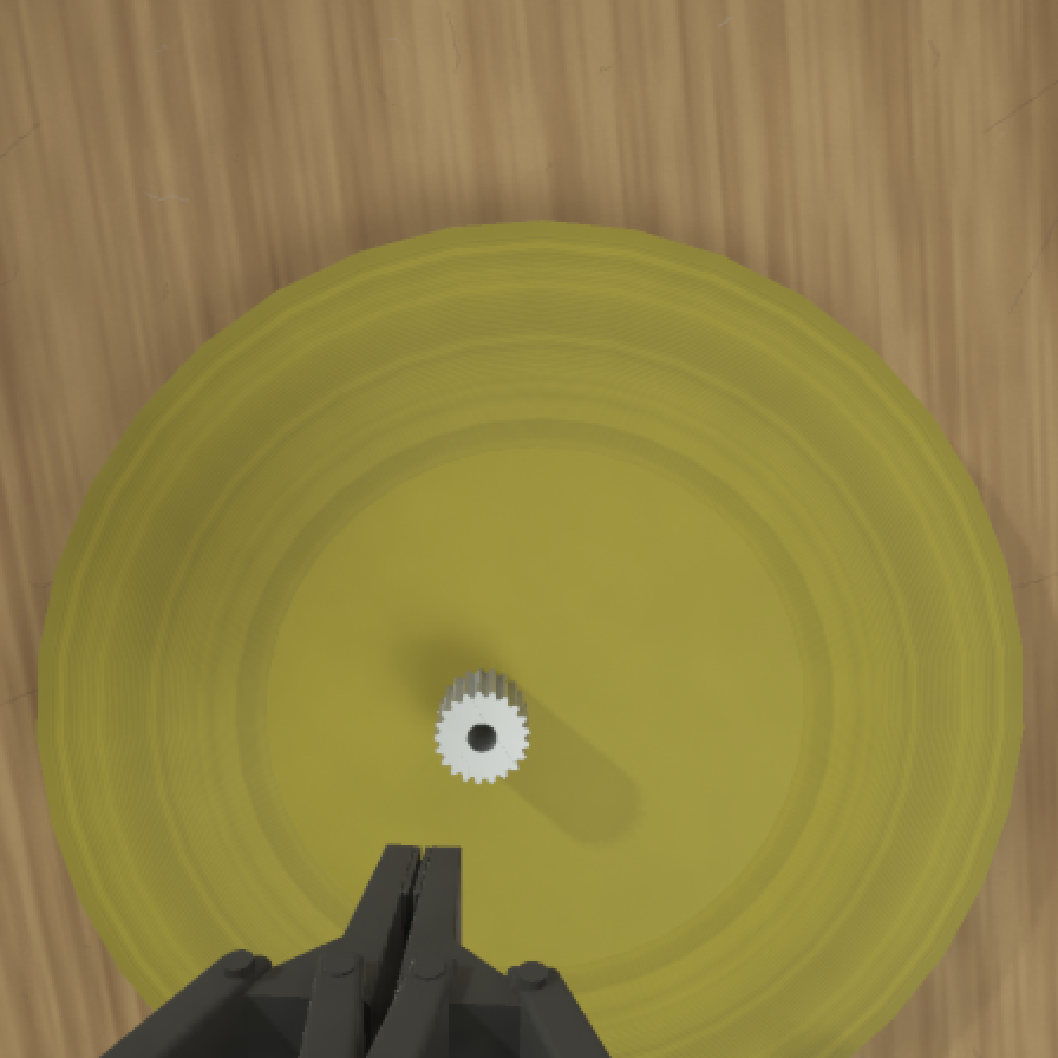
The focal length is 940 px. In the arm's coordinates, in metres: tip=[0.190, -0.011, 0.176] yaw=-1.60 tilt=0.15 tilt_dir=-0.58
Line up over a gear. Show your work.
Gear: at (482, 742)
Where the gripper would land: (445, 755)
Gap right in the picture ~ 0.011 m
Gap up in the picture ~ 0.009 m
Picture right, in the arm's axes = (cos(yaw), sin(yaw)) = (cos(-1.60), sin(-1.60)) = (-0.029, -1.000)
Picture up, in the arm's axes = (-sin(yaw), cos(yaw)) = (1.000, -0.029)
Move = gap right * picture right + gap up * picture up = 0.011 * (-0.029, -1.000) + 0.009 * (1.000, -0.029) = (0.009, -0.011) m
Goal = tip + move = (0.190, -0.011) + (0.009, -0.011) = (0.199, -0.022) m
Length of the move = sqrt(0.009**2 + (-0.011)**2) = 0.014 m
Lined up before moving (within 0.02 m)? 0.014 < 0.02, so yes
